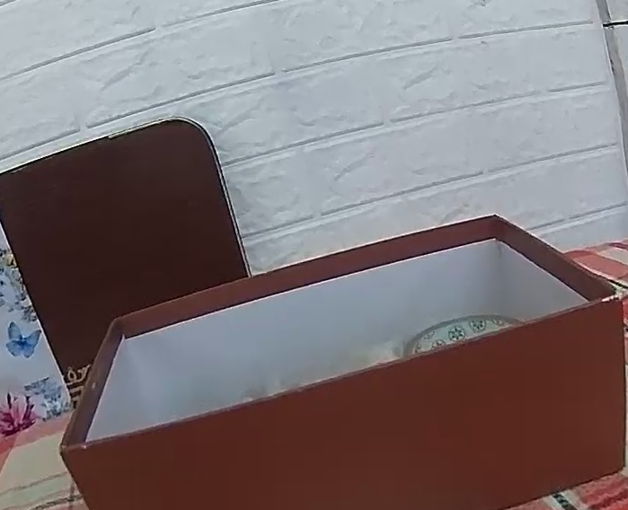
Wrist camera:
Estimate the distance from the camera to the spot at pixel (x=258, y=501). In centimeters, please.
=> 29.7
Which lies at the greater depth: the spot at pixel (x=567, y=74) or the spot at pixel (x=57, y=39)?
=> spot at pixel (x=567, y=74)
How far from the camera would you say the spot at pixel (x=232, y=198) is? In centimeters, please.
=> 64.1
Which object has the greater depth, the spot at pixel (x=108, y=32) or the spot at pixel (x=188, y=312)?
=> spot at pixel (x=108, y=32)
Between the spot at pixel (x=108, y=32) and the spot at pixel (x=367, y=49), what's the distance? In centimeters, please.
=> 24.9
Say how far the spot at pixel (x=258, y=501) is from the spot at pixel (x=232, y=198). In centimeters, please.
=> 38.6
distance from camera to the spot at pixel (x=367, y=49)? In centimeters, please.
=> 65.1
